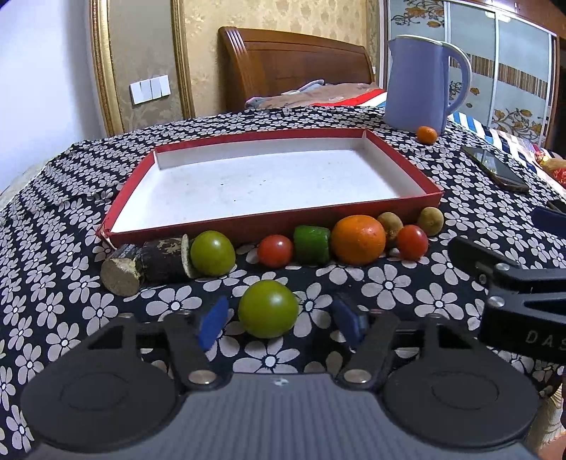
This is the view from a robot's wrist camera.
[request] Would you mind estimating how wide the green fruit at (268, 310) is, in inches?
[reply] 1.3
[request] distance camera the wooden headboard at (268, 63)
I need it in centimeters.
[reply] 122.5
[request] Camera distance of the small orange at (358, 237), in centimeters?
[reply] 19.0
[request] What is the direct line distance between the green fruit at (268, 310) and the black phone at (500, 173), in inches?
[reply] 18.2
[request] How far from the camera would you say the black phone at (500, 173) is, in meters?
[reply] 0.335
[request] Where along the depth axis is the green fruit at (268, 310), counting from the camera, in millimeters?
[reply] 139
